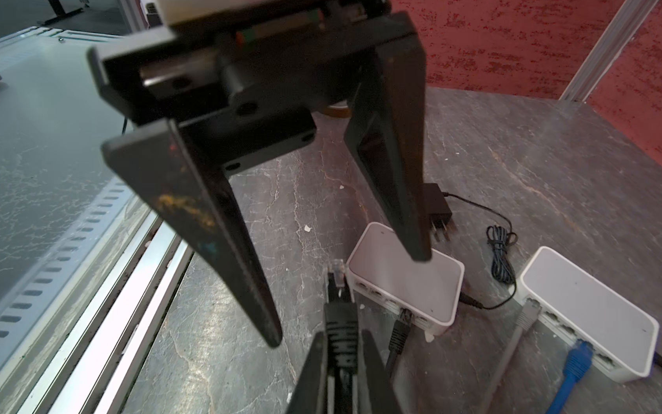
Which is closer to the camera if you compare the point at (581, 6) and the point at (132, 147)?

point at (132, 147)

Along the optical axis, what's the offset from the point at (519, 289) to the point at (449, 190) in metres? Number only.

0.107

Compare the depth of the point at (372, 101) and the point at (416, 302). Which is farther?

point at (416, 302)

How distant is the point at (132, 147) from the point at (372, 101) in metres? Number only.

0.080

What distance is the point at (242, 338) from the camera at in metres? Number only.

0.228

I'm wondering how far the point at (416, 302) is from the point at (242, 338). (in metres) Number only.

0.152

